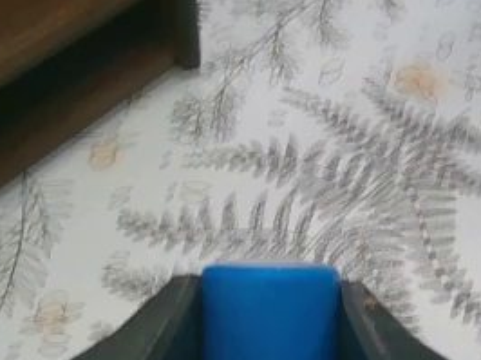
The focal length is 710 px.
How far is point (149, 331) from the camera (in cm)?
10.8
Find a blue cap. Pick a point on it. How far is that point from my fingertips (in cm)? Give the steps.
Where the fingertips would meet: at (268, 293), depth ~ 14.9 cm
Blue cap: at (272, 313), depth ~ 12.5 cm
Ahead = object depth - fingertip depth = 12.5 - 14.9 = -2.4 cm
Right of the fingertips ~ 0.1 cm
Down from the fingertips ~ 0.1 cm
Distance = sqrt(ahead**2 + right**2 + down**2) = sqrt((-2.4)**2 + 0.1**2 + 0.1**2) = 2.4 cm
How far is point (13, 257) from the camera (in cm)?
19.9
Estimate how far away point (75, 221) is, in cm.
20.7
